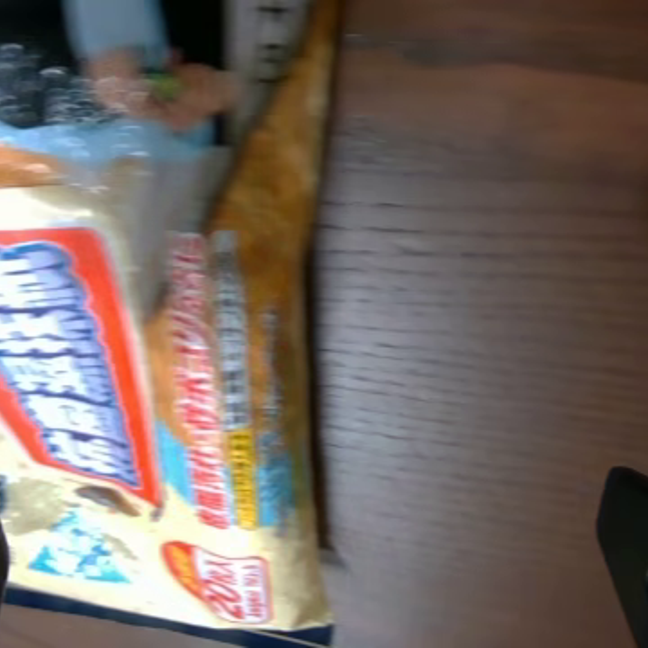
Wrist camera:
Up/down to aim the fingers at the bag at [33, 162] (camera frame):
up
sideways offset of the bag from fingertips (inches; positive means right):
-1.6
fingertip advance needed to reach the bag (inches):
1.0
